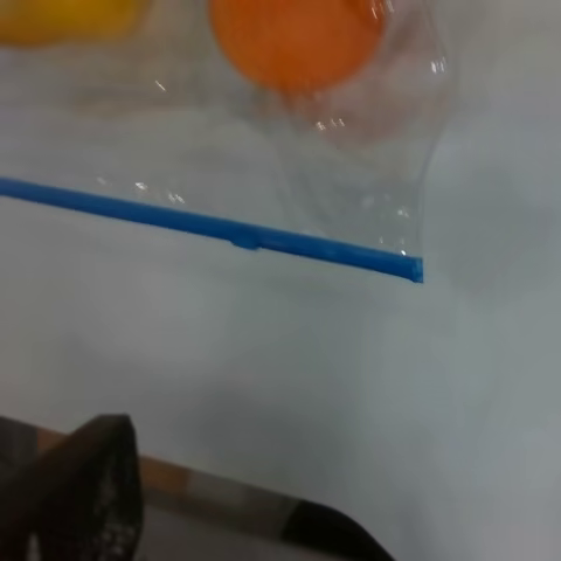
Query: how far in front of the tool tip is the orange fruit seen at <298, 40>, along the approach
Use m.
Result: around 0.247 m
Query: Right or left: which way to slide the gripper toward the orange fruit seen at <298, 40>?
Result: left
